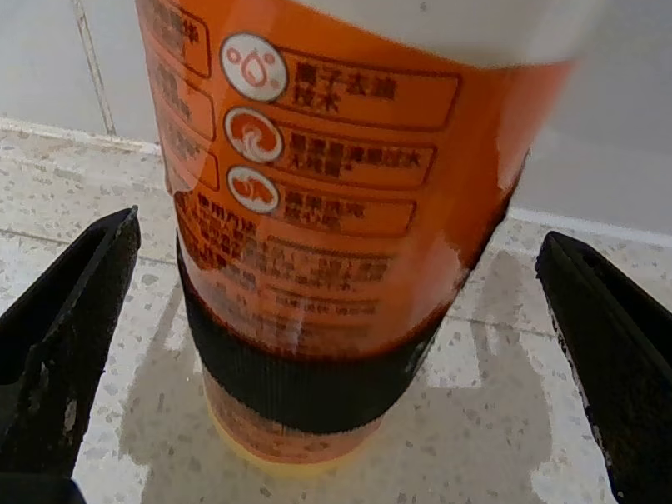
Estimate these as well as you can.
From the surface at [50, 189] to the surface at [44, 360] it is 122 mm.
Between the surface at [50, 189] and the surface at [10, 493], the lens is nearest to the surface at [10, 493].
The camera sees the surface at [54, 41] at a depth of 150 mm.
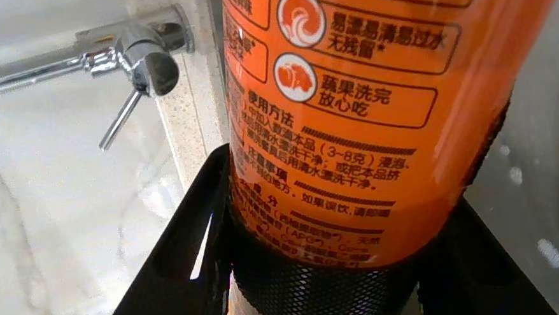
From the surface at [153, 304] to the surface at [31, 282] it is 661 mm.
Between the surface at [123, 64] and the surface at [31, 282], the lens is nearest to the surface at [123, 64].
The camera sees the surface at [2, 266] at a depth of 566 mm.
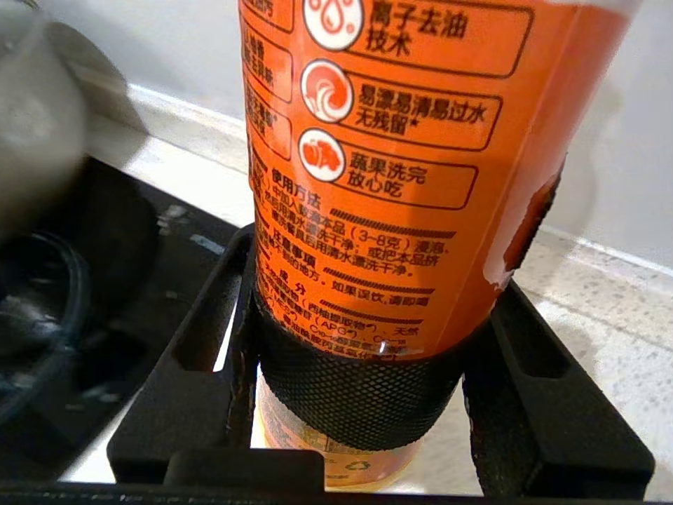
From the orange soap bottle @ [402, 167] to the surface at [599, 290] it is 257 mm.
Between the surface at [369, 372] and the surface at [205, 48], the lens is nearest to the surface at [369, 372].
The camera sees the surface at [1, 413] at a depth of 264 mm.
